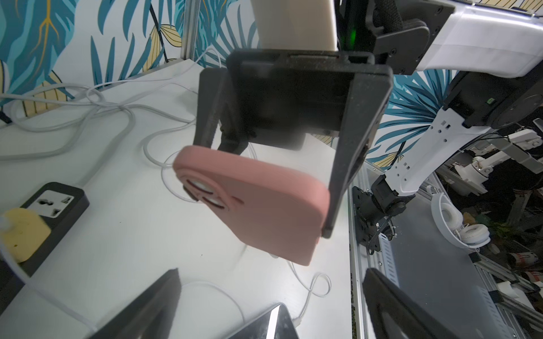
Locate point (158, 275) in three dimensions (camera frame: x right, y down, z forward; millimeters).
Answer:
(-172, 152, 289)

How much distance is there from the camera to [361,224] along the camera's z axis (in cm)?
53.7

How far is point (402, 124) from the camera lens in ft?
2.330

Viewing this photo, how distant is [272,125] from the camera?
0.519ft

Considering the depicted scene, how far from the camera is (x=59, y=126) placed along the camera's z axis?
1.172 ft

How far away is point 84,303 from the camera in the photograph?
0.241 metres

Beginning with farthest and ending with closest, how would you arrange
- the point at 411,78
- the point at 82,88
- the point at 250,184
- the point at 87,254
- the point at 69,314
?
1. the point at 411,78
2. the point at 82,88
3. the point at 87,254
4. the point at 69,314
5. the point at 250,184

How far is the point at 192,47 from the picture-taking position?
0.720 meters

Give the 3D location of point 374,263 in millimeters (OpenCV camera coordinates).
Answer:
(264, 227, 485)

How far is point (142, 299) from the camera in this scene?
7.2 cm

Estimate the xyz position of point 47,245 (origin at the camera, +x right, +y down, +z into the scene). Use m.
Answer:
(-0.288, 0.093, 0.245)

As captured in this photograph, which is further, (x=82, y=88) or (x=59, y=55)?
(x=82, y=88)

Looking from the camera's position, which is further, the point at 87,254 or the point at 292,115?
the point at 87,254

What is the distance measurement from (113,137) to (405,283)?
754mm

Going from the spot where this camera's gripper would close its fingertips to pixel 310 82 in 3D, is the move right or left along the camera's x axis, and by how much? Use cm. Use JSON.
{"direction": "right", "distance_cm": 2.5}

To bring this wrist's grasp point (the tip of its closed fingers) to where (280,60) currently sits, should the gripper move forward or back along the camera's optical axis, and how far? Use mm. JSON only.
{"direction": "forward", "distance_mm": 30}

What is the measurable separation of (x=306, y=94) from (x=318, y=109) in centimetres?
1.3

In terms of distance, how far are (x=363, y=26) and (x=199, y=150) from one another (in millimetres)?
179

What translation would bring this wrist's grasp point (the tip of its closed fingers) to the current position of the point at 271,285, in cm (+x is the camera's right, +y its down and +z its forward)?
(0.1, 15.0, 25.3)

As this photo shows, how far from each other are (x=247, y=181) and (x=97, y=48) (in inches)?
23.13

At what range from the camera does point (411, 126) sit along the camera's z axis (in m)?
0.704

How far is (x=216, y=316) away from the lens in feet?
0.946

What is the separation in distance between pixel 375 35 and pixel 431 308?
2.005 ft

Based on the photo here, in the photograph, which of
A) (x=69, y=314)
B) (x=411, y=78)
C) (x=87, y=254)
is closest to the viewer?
(x=69, y=314)

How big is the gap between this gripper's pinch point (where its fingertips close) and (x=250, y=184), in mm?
50

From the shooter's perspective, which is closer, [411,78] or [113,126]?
[113,126]

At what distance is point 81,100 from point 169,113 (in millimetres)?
170
